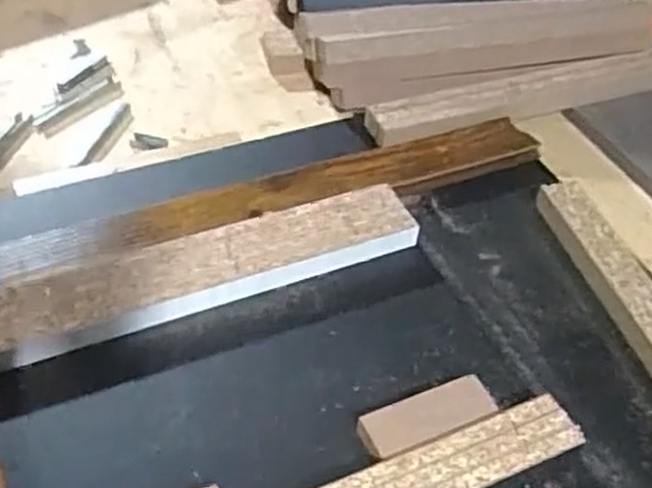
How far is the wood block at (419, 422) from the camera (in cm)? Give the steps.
Endpoints: (362, 442), (489, 392)
True span ~ 8.1 cm
Apparent span = sqrt((489 - 362)**2 + (442 - 392)**2) = 136 px
Focal length ~ 810 px
Depth = focal length * true span / apparent span = 810 * 8.1 / 136 = 48.2 cm
